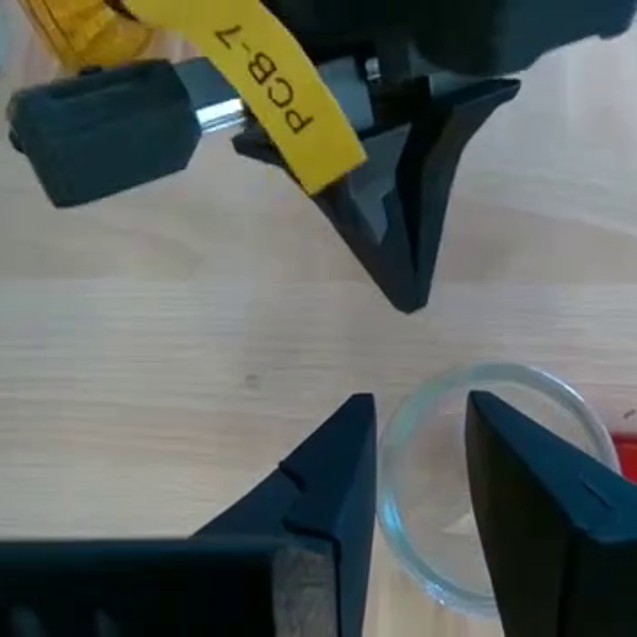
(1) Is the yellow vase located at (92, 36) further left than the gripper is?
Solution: yes
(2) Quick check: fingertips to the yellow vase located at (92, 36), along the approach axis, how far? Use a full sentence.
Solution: The remaining forward travel before the fingers are even with the yellow vase located at (92, 36) is 0.266 meters.
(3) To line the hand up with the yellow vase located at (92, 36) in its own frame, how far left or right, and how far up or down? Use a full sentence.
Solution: In the gripper frame, pointing the fingers straight at the yellow vase located at (92, 36) calls for a shift of 0.168 meters to the left and 0.092 meters up.
